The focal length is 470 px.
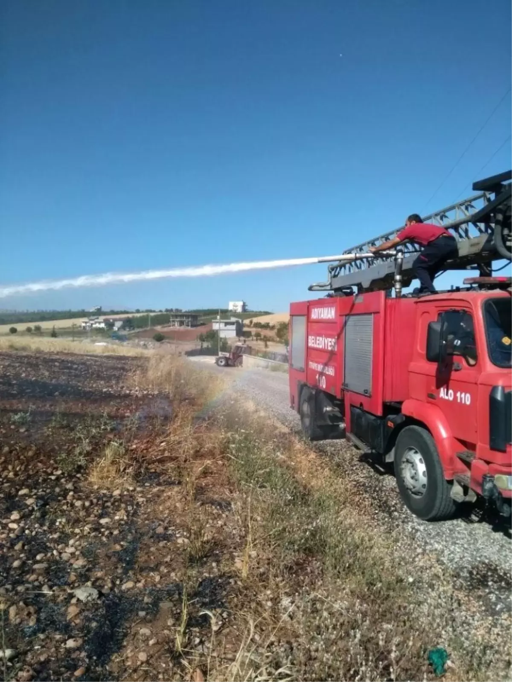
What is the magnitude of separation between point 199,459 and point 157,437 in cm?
90

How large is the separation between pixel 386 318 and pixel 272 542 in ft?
10.7

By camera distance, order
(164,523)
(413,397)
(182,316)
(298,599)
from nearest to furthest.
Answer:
(298,599)
(164,523)
(413,397)
(182,316)

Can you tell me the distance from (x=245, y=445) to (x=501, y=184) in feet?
14.8

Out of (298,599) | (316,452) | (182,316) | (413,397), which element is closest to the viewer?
(298,599)

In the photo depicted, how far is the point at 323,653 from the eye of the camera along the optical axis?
281 centimetres

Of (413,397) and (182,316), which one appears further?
(182,316)

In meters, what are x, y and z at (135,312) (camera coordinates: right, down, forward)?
(-15.14, -3.63, 59.78)

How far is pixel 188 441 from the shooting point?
676cm

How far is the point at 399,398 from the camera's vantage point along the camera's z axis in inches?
237

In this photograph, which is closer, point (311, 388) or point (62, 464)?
point (62, 464)

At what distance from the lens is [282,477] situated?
5.55 m

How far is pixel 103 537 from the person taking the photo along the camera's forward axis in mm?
4387

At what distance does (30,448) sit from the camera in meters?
6.24

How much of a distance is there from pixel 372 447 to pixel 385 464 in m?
0.84

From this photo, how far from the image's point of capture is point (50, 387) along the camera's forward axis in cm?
1177

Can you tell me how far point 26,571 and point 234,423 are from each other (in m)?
5.14

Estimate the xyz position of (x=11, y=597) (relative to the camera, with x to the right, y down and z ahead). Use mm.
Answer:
(-1751, 1837, 3395)

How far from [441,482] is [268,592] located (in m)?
2.36

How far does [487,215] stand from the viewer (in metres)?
5.76

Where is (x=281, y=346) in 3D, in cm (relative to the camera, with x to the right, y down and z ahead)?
(235, 49, 4397)

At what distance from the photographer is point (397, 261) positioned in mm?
6312

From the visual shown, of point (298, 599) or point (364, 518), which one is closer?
point (298, 599)
